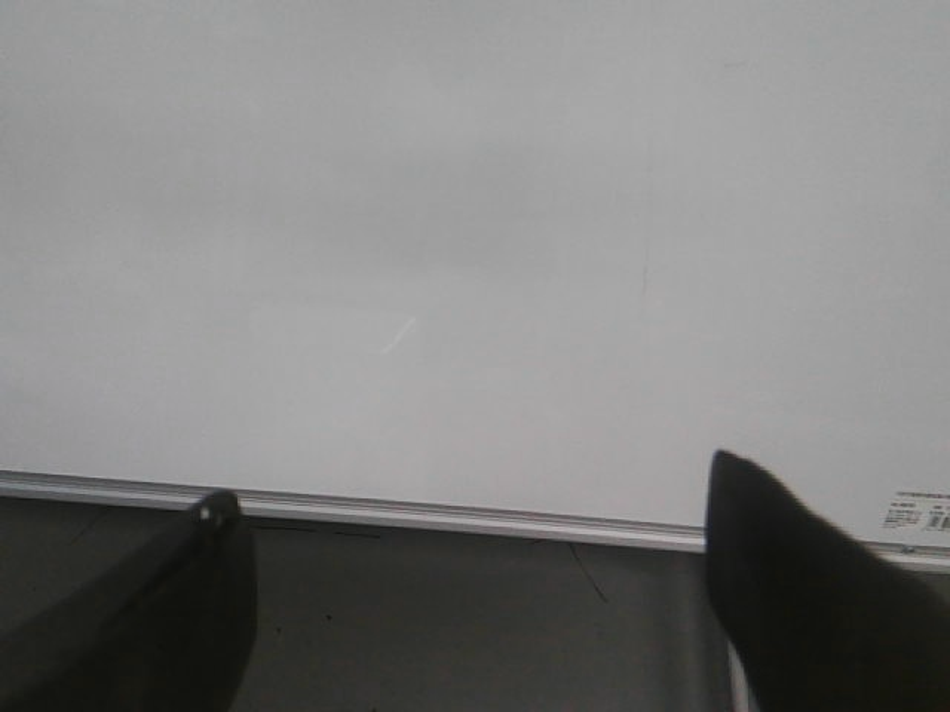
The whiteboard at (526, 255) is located 225 mm from the end effector's fingertips.
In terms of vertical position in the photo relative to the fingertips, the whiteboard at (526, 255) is further up.
